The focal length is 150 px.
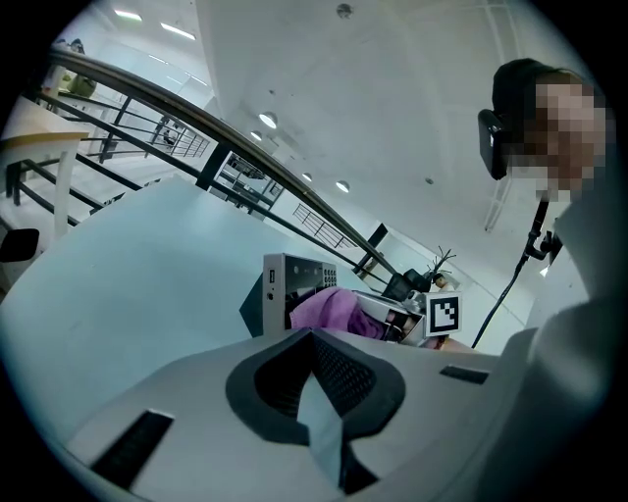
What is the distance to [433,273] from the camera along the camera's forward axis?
1.703 meters

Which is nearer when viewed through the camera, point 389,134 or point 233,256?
point 233,256

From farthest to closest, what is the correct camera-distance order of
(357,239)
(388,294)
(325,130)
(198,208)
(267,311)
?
(325,130), (388,294), (357,239), (198,208), (267,311)

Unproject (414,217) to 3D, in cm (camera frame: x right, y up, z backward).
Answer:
(298.0, 99.1, -385.0)

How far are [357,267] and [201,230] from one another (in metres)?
1.363

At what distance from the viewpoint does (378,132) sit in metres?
2.638

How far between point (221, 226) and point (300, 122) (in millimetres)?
4944

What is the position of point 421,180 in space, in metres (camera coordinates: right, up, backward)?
(2.543, 1.655, -2.868)

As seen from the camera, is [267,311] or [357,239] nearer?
[267,311]

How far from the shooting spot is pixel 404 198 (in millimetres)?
3650

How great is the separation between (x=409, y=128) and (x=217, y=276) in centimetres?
369.8

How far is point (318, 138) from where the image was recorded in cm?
392.8

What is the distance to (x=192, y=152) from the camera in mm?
3750

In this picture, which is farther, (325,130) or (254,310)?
(325,130)

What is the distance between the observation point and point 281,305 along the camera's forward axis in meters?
0.142

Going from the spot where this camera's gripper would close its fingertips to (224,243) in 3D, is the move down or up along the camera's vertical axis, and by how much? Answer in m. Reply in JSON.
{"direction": "up", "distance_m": 0.068}

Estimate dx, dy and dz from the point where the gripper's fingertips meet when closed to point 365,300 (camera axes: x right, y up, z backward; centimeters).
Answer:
(8.2, -3.4, -13.3)

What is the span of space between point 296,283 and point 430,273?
227.1 centimetres

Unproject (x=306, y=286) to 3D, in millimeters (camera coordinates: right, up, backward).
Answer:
(-9, -45, -178)

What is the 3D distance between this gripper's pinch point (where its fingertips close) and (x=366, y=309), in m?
0.160

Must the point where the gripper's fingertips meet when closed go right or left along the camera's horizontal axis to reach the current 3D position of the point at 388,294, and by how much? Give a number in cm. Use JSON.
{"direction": "right", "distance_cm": 88.7}

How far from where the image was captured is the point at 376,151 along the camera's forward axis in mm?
3124

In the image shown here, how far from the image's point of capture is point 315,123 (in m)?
3.357

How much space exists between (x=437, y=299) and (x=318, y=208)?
0.769 m

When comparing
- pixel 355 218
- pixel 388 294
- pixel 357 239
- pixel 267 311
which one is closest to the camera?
pixel 267 311

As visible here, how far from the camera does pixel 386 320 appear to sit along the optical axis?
0.713ft

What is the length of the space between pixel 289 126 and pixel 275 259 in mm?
5574
